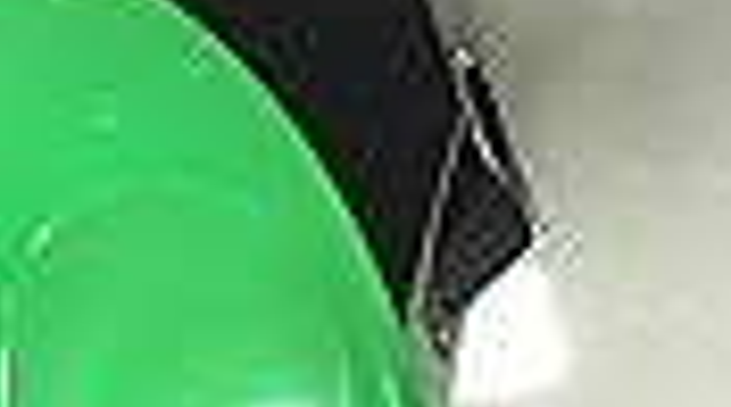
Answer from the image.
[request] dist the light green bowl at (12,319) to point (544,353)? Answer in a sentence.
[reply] Point (544,353) lies at a distance from the light green bowl at (12,319) of about 24.0 inches.
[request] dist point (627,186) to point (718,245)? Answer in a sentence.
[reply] Point (718,245) lies at a distance from point (627,186) of about 3.6 inches.
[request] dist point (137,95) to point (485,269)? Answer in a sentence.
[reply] Point (485,269) lies at a distance from point (137,95) of about 15.0 inches.
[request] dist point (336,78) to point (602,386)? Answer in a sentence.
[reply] Point (602,386) lies at a distance from point (336,78) of about 16.9 inches.
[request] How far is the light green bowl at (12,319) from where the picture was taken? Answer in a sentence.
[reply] In camera coordinates, the light green bowl at (12,319) has a depth of 7.1 inches.
